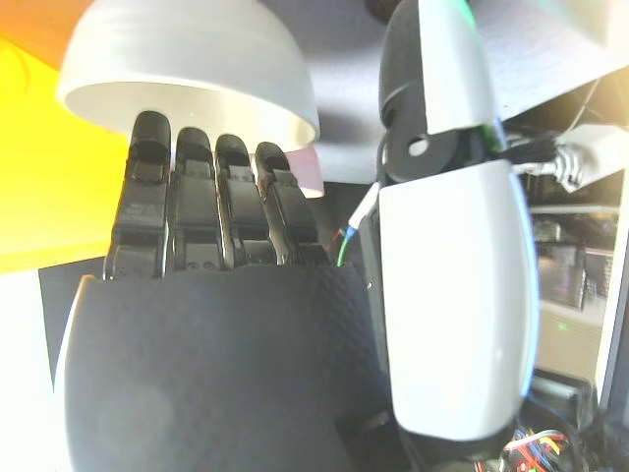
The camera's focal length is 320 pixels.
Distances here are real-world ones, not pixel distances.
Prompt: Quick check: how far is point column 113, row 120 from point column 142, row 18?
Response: 8.3cm or so.

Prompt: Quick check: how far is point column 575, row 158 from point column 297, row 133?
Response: 101.5cm or so.

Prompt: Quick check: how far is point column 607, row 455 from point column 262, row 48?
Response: 47.2cm or so.

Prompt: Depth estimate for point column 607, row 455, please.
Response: 30.2cm.

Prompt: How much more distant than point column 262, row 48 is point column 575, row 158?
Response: Approximately 72.6cm.

